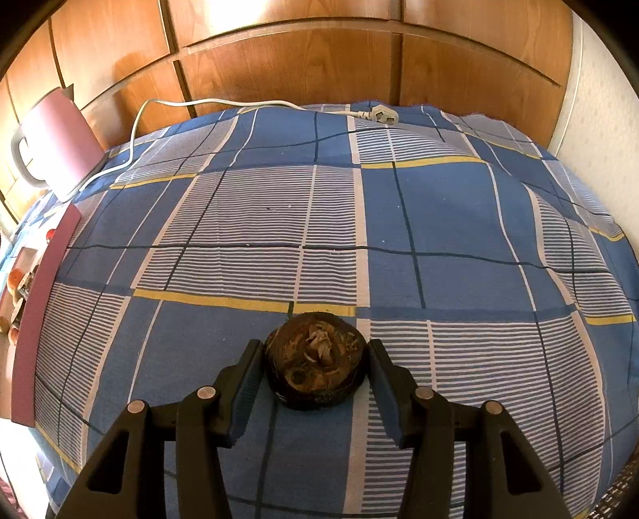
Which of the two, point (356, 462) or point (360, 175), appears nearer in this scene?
point (356, 462)

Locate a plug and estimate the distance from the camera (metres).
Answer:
[384, 115], 0.276 metres

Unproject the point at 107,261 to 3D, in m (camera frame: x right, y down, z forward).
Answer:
(-0.204, -0.004, 0.174)

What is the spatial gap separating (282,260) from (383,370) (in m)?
0.100

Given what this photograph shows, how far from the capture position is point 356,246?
166 mm

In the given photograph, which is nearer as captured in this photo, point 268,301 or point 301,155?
point 268,301

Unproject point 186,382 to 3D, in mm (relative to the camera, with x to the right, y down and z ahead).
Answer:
(-74, 67, 110)

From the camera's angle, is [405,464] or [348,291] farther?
[348,291]

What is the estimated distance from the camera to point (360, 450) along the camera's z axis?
0.285 ft

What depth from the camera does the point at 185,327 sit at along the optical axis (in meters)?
0.133

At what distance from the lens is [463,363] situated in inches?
4.36

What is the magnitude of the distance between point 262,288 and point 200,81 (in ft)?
1.467

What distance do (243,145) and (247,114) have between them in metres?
0.084

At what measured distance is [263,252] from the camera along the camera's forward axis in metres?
0.167

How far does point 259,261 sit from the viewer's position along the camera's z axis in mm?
162

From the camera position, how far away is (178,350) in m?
0.122

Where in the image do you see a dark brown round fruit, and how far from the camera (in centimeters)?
[316, 362], 9.4 centimeters

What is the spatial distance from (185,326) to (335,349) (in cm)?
9.6

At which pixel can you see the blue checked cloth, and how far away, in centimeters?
(440, 224), 17.8 centimeters

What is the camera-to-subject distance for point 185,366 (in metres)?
0.116
